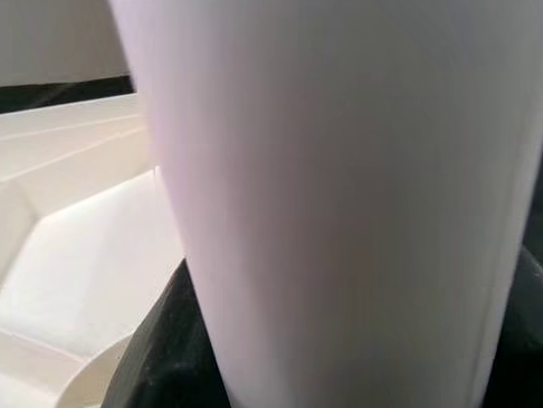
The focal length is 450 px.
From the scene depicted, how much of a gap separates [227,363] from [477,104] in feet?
0.14

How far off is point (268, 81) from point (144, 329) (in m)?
0.04

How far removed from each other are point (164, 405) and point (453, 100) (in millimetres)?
48

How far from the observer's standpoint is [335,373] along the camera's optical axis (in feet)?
0.17

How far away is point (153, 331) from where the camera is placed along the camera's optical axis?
6.5 cm

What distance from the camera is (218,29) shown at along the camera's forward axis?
0.142ft

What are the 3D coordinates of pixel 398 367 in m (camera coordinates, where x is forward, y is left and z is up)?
(0.053, -0.015, -0.019)

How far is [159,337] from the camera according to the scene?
0.06 m

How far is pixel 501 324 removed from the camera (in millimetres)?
57

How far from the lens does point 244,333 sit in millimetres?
55

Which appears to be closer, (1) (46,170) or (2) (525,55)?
(2) (525,55)

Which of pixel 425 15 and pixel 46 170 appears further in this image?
pixel 46 170

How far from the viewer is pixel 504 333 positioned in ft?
0.19

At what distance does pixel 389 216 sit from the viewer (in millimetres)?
48

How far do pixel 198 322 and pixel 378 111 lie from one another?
0.04 meters

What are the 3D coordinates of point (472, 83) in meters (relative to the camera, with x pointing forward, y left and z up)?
(0.043, -0.020, 0.012)

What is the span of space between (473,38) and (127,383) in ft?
0.19

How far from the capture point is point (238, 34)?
4.2cm

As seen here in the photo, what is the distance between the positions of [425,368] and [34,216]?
295 millimetres

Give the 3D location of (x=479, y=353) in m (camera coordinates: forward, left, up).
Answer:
(0.055, -0.026, -0.019)

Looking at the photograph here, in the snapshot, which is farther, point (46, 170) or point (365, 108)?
point (46, 170)
